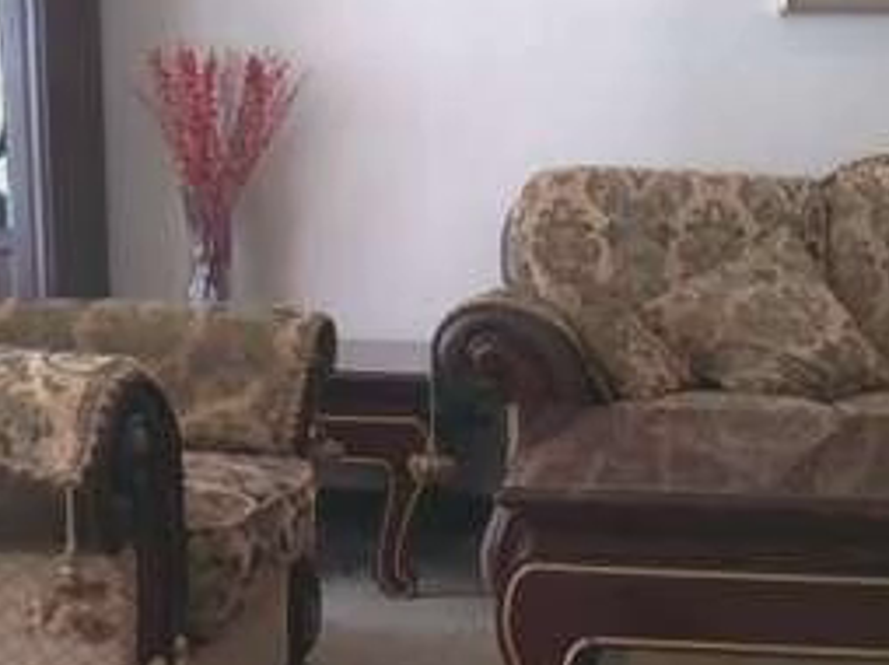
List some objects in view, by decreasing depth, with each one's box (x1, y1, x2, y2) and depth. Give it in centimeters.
- red flower bouquet: [144, 42, 301, 301]; 362.1 cm
- glass vase: [186, 210, 234, 308]; 361.0 cm
- patterned cushion: [504, 168, 826, 399]; 334.1 cm
- patterned cushion: [648, 245, 878, 399]; 312.1 cm
- wooden side table: [318, 340, 452, 595]; 298.2 cm
- patterned cushion: [186, 452, 315, 640]; 187.9 cm

